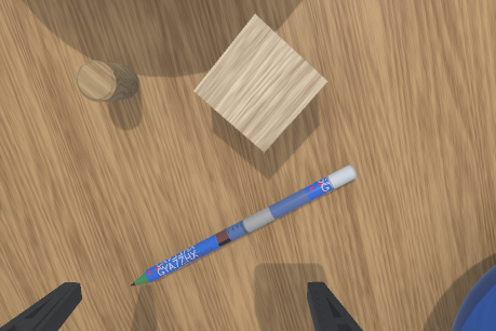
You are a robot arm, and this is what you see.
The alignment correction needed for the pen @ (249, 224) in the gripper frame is 21 millimeters to the right and 2 millimeters up.
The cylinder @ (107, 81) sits 100 millimeters from the gripper's fingertips.
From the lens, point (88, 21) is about 185 millimeters away.
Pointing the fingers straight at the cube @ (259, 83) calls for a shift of 26 millimeters to the right and 79 millimeters up.
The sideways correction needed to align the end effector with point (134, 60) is 40 millimeters to the left.
